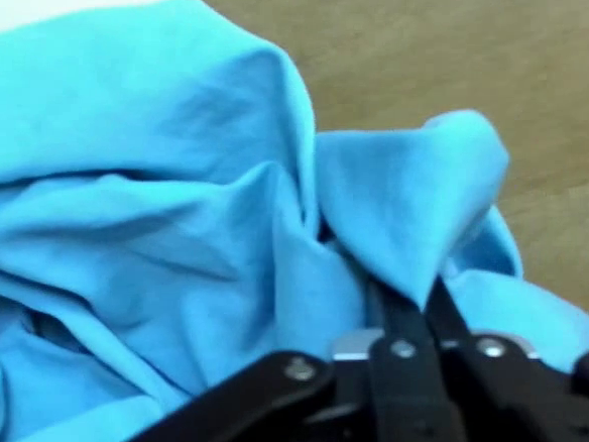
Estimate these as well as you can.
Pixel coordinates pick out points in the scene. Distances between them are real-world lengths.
The spot at pixel column 329, row 30 lies at a distance from the spot at pixel column 510, row 57 of about 57 mm.
The spot at pixel column 544, row 427 and the spot at pixel column 445, row 100 differ in depth, and the closer of them is the spot at pixel column 544, row 427.
Measured from the camera, the closer of the spot at pixel column 502, row 353 and the spot at pixel column 558, row 416 is the spot at pixel column 558, row 416.
The straight-line distance between the spot at pixel column 558, row 416 and the spot at pixel column 544, row 427 is 4 mm.
Of the spot at pixel column 510, row 57 and the spot at pixel column 145, row 109, the more distant from the viewpoint is the spot at pixel column 510, row 57.
The depth at the spot at pixel column 329, row 30 is 238 mm.
As the crow flies, the spot at pixel column 502, row 353 to the spot at pixel column 145, row 109 is 102 mm.
